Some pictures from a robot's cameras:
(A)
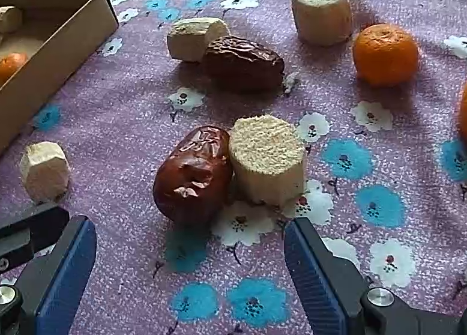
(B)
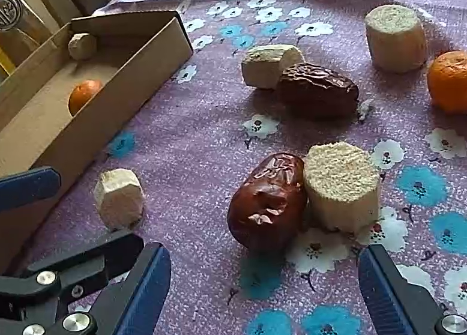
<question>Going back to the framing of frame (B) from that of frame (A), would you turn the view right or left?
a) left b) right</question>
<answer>a) left</answer>
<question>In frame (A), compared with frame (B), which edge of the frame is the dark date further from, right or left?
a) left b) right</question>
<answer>b) right</answer>
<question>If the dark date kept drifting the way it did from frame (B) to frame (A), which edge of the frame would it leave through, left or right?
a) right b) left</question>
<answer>b) left</answer>
